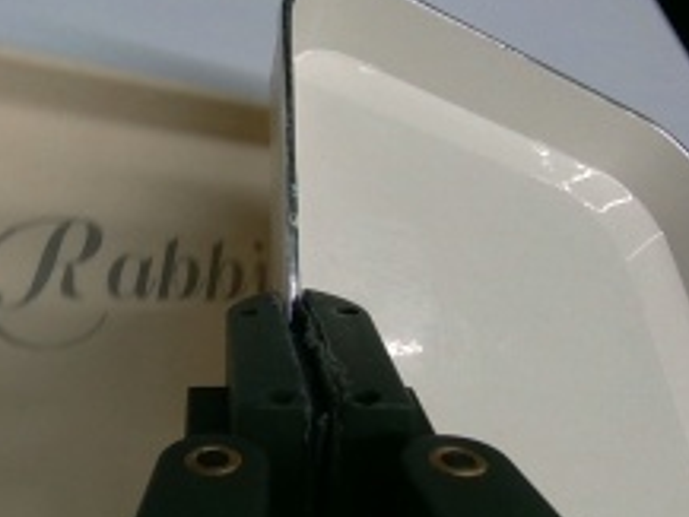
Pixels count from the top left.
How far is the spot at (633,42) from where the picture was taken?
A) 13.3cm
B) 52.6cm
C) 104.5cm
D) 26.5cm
B) 52.6cm
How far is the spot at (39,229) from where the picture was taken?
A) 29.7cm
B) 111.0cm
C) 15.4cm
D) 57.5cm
C) 15.4cm
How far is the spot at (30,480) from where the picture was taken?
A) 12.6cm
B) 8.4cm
A) 12.6cm
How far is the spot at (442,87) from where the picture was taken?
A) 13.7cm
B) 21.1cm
B) 21.1cm
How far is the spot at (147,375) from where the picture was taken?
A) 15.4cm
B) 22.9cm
A) 15.4cm
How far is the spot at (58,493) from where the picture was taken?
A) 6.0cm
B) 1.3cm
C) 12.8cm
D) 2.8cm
C) 12.8cm
